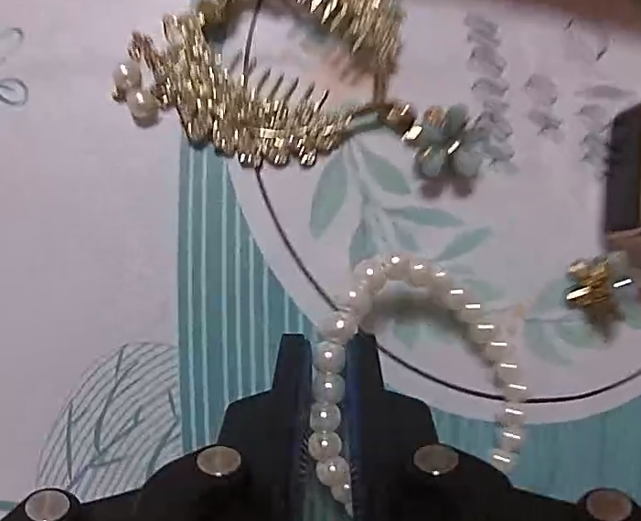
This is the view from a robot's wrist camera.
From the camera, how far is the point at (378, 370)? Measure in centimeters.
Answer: approximately 10.8 cm
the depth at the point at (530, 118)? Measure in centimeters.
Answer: approximately 15.3 cm
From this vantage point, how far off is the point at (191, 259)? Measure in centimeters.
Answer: approximately 14.0 cm
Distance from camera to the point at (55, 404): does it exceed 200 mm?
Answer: nope
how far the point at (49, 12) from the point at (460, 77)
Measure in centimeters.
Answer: approximately 12.2 cm
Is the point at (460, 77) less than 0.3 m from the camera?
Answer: yep
